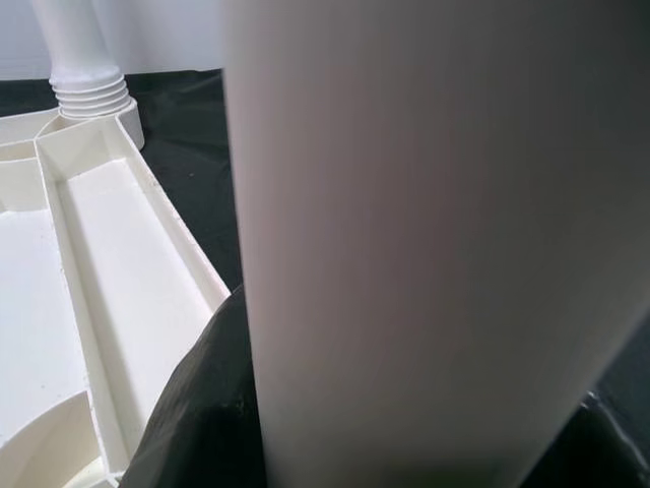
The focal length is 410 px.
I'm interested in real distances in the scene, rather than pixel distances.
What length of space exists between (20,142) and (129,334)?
183 mm

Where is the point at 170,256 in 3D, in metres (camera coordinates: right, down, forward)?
(-0.075, 0.009, 0.201)

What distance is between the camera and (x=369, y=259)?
4.9cm

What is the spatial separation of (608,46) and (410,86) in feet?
0.06

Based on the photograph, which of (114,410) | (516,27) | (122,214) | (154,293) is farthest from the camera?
(122,214)

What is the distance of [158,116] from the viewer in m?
0.36

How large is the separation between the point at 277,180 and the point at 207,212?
0.21 m

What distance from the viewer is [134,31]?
41.8 cm

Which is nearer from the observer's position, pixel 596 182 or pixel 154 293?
pixel 596 182

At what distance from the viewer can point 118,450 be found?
12.3cm

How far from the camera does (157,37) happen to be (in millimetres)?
431

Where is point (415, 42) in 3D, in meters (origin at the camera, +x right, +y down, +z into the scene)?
(0.009, -0.019, 0.039)

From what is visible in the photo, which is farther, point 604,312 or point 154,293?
point 154,293

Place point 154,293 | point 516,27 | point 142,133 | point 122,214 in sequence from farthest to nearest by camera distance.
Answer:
point 142,133, point 122,214, point 154,293, point 516,27

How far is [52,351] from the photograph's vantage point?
0.17 m

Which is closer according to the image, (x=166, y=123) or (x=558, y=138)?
(x=558, y=138)

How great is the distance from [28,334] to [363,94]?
0.20 meters

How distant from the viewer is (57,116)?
0.928ft

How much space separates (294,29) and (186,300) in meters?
0.16

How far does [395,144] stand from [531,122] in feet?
0.04

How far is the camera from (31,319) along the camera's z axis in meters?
0.19

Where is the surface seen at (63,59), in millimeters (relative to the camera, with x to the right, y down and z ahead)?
(-177, -122, 277)

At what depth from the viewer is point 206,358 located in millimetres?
63
